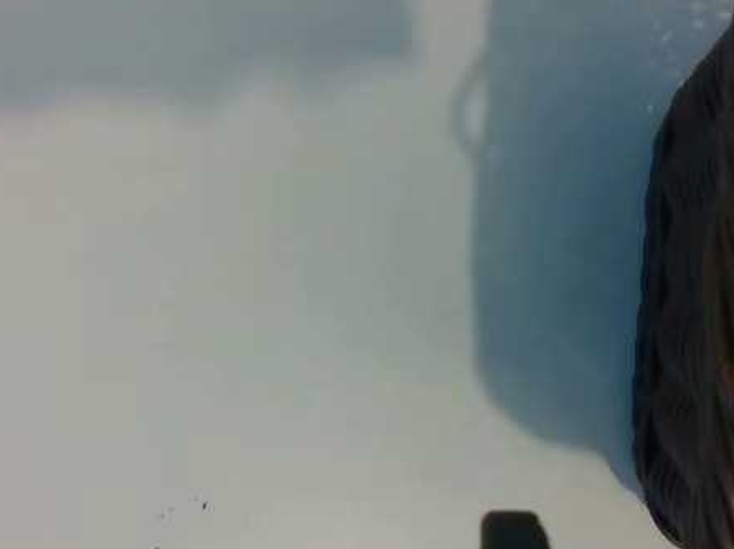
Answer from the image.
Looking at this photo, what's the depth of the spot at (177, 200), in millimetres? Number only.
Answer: 217
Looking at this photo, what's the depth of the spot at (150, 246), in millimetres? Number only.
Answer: 217
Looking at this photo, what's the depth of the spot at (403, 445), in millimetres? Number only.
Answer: 228
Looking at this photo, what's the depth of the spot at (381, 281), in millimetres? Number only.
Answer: 224
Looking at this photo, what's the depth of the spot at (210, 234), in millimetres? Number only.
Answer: 218
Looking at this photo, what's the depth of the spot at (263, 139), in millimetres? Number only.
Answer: 218
